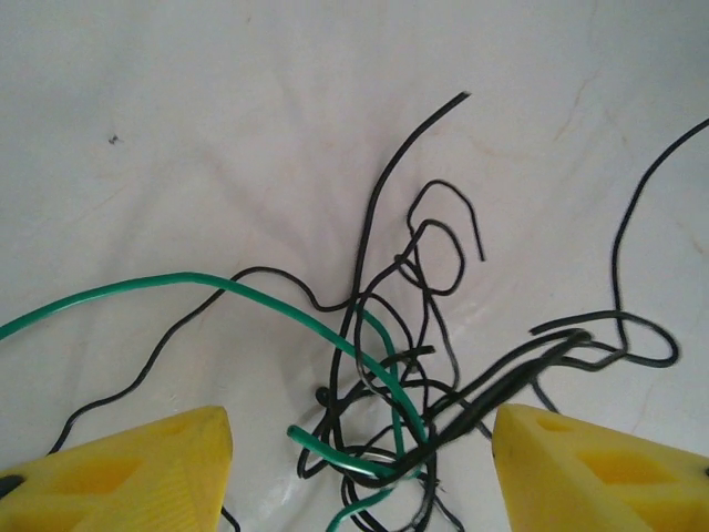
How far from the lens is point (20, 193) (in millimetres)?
125

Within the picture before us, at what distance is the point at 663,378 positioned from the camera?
8.63 inches

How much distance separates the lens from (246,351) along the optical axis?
0.147 m

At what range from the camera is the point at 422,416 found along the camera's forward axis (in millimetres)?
166

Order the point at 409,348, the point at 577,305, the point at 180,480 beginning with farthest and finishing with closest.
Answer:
1. the point at 577,305
2. the point at 409,348
3. the point at 180,480

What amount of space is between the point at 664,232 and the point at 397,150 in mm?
153

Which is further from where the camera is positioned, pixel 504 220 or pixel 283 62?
pixel 504 220

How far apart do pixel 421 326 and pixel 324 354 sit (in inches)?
1.59

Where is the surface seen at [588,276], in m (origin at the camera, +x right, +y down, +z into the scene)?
(0.109, 0.005, 0.201)

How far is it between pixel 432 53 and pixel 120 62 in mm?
113

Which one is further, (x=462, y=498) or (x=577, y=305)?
(x=577, y=305)

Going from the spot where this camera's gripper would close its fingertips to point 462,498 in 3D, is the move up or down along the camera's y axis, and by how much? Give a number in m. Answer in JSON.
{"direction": "down", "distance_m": 0.061}

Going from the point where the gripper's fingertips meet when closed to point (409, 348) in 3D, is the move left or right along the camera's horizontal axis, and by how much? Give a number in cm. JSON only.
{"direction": "right", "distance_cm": 1.9}

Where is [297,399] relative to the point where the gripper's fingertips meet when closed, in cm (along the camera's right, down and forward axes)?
(-2.2, 1.2, 6.0)

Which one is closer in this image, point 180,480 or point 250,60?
point 180,480

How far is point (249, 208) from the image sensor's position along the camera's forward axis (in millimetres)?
148

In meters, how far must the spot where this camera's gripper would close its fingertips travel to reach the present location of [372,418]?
0.074

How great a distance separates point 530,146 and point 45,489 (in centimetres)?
19.5

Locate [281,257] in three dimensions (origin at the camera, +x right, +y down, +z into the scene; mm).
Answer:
(-25, -3, 152)

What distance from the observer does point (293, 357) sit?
15.3 centimetres

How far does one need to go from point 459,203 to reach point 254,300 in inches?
3.55

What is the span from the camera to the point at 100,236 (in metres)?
0.132

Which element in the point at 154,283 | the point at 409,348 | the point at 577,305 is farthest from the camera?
the point at 577,305

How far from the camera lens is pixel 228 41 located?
0.146 m

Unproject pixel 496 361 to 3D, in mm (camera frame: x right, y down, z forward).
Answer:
(60, 41, 183)

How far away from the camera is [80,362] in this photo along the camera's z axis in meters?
0.130

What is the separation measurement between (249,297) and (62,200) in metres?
0.063
